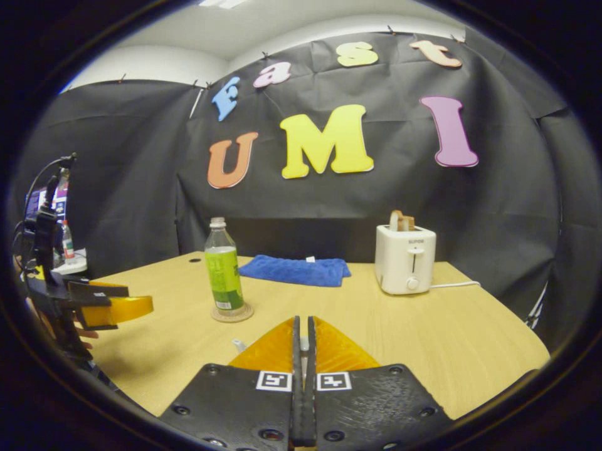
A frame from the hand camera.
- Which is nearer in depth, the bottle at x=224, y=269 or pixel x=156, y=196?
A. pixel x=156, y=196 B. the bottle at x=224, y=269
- B.
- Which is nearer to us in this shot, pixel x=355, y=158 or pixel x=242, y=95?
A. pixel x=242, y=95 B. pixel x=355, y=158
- B.
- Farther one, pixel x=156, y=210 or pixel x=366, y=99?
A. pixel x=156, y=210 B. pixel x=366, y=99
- A.
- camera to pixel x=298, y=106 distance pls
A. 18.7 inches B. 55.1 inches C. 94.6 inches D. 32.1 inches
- D.
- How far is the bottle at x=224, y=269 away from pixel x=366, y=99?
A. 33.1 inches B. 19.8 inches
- A.
